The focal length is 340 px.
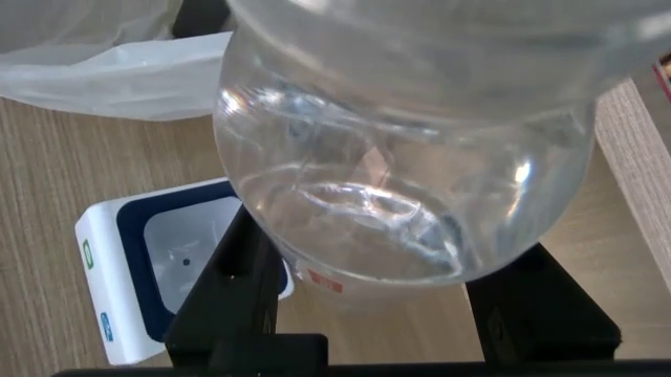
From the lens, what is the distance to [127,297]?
22.2cm

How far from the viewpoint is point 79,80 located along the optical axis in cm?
25.0

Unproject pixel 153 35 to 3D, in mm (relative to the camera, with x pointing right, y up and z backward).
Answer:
(-185, 156, -347)

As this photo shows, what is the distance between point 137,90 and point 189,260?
0.488 feet

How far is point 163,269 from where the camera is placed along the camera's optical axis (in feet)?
0.79

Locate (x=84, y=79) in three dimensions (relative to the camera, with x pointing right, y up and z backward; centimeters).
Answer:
(-18.5, 8.0, -25.2)

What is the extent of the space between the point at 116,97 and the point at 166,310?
173 millimetres

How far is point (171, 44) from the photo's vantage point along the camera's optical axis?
0.28 metres

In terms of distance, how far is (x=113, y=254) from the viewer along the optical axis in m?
0.22

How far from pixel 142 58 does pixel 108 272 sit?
0.16m

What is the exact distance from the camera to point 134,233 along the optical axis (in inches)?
9.22

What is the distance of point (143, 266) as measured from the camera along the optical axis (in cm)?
23.2

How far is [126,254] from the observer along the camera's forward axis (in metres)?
0.23

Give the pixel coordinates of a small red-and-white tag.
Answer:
[325, 282]
